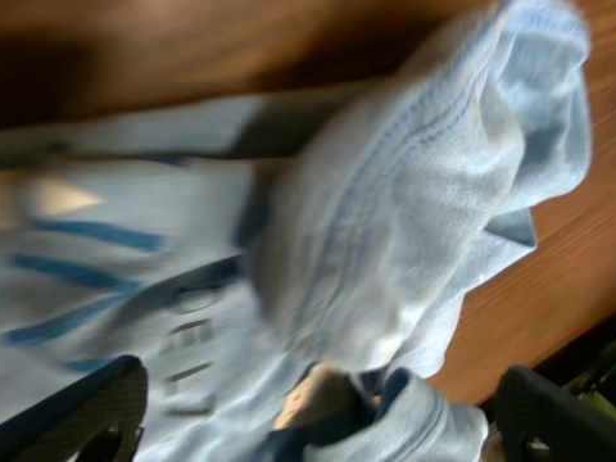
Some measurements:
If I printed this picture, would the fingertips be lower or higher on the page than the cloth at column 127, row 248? lower
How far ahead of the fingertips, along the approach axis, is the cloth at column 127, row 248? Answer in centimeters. 1.9
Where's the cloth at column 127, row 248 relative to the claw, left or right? left
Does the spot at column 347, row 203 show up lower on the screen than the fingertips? no
